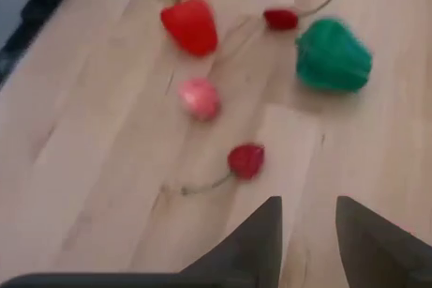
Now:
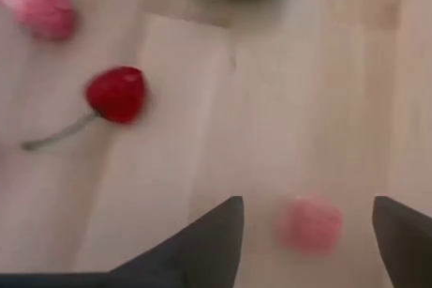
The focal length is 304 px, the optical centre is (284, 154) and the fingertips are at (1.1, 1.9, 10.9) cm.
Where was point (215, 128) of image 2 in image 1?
[308, 186]
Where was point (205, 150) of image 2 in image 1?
[301, 201]
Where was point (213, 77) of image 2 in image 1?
[308, 150]
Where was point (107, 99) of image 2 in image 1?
[242, 165]
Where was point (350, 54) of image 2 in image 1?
[411, 140]
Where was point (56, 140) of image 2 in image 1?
[207, 189]
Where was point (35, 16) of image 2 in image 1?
[199, 107]
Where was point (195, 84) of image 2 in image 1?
[296, 155]
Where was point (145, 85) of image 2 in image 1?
[264, 156]
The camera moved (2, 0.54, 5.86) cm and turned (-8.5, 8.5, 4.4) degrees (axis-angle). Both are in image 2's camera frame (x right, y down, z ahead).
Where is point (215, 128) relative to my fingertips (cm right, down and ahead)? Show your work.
Same point in image 1: (308, 186)
Lens distortion: small
With the camera's turn undone = (308, 186) rotated by (8.5, -8.5, -4.4) degrees = (263, 141)
Disparity in x = 263 − 215 = 48 px
Pixels from centre = 263 − 284 = -21 px
Depth = (focal length × move right − pixels from centre × move ahead) ÷ disparity = (304 × 2 − (-21) × 5.86) ÷ 48 = (608 − (-123.06)) ÷ 48 = 731.06 ÷ 48 = 15.2 cm
Right of the camera = (x − centre x) × depth ÷ focal length = (215 − 284) × 15.2 ÷ 304 = -3.4 cm
Down from the camera = (y − centre y) × depth ÷ focal length = (128 − 154) × 15.2 ÷ 304 = -1.3 cm
From the fingertips = (right, down, depth) − fingertips = (-3.4, -1.3, 15.2) − (1.1, 1.9, 10.9) = (-4.5, -3.2, 4.3) cm
Would the fingertips close on that exact spot? no
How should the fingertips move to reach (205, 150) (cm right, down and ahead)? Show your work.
Same point in image 1: (301, 201)
Lens distortion: small
With the camera's turn undone = (301, 201) rotated by (8.5, -8.5, -4.4) degrees = (258, 156)
Disparity in x = 258 − 205 = 53 px
Pixels from centre = 258 − 284 = -26 px
Depth = (focal length × move right − pixels from centre × move ahead) ÷ disparity = (304 × 2 − (-26) × 5.86) ÷ 53 = (608 − (-152.36)) ÷ 53 = 760.36 ÷ 53 = 14.3 cm
Right of the camera = (x − centre x) × depth ÷ focal length = (205 − 284) × 14.3 ÷ 304 = -3.7 cm
Down from the camera = (y − centre y) × depth ÷ focal length = (150 − 154) × 14.3 ÷ 304 = -0.2 cm
From the fingertips = (right, down, depth) − fingertips = (-3.7, -0.2, 14.3) − (1.1, 1.9, 10.9) = (-4.8, -2.1, 3.4) cm
Would the fingertips close on that exact spot? no
